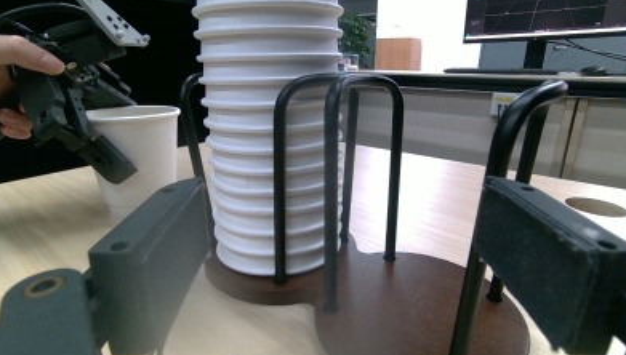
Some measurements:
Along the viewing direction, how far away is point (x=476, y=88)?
The camera is 47.9 in from point (x=476, y=88).
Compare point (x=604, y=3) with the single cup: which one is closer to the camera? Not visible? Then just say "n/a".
The single cup is the nearer one.
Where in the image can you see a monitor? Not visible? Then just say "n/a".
(x=548, y=10)
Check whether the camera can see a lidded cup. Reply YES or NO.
NO
